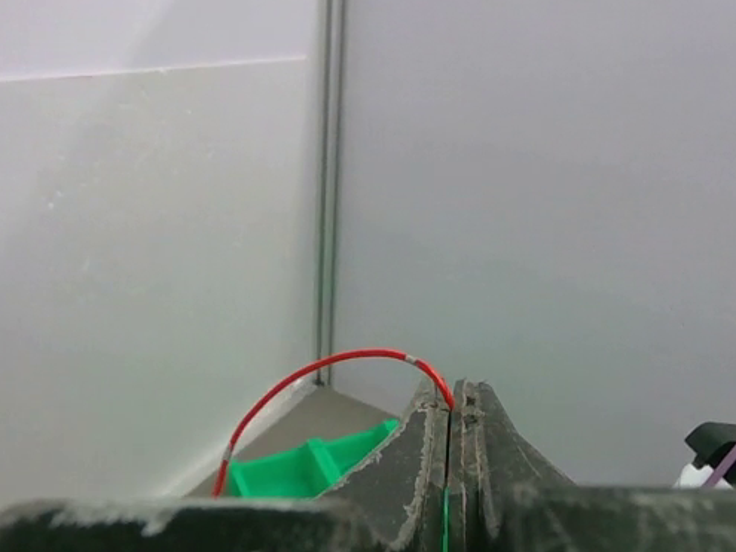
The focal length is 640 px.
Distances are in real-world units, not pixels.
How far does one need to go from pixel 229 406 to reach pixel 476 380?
40.2 cm

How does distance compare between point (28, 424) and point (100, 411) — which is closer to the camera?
point (28, 424)

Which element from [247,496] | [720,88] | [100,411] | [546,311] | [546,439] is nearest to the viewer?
[720,88]

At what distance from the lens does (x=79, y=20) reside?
0.68 m

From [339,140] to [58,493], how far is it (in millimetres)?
627

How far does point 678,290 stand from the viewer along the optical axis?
0.84 metres

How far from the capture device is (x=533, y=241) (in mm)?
937

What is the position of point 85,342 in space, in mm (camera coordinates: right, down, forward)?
(-317, 78, 788)

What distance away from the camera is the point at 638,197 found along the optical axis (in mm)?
829

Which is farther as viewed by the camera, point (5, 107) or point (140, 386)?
point (140, 386)

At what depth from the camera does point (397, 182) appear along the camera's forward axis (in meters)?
1.03

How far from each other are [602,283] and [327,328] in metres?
0.52

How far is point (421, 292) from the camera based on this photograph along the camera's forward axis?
3.534 ft

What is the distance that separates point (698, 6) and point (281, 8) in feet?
1.76

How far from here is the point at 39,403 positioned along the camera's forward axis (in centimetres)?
75.9

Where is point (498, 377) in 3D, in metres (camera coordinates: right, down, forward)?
(0.219, 0.169, 1.049)

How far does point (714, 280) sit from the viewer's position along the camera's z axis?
808 millimetres

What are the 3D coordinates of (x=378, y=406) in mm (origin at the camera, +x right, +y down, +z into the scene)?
(23, 246, 1211)

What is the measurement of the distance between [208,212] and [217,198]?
0.074ft

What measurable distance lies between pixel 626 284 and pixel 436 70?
1.350 feet

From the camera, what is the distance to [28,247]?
2.299 ft

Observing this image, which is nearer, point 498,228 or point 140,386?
point 140,386

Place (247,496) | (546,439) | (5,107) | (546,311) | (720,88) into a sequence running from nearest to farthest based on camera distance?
1. (5,107)
2. (720,88)
3. (247,496)
4. (546,311)
5. (546,439)
